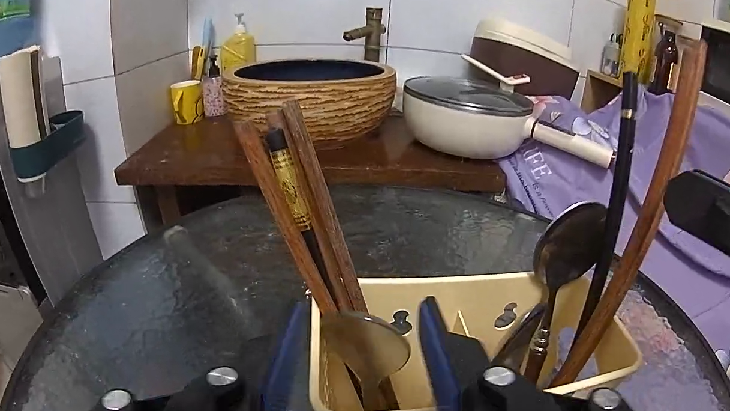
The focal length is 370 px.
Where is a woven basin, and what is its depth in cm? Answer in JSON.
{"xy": [309, 96], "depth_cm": 62.1}
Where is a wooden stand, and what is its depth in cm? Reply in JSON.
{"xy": [444, 170], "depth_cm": 66.8}
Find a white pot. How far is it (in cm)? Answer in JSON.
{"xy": [465, 119], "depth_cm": 64.1}
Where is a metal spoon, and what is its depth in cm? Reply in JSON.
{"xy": [368, 349], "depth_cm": 14.4}
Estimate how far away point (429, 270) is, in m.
0.420
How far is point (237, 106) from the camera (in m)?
0.671
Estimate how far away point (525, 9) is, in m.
0.921
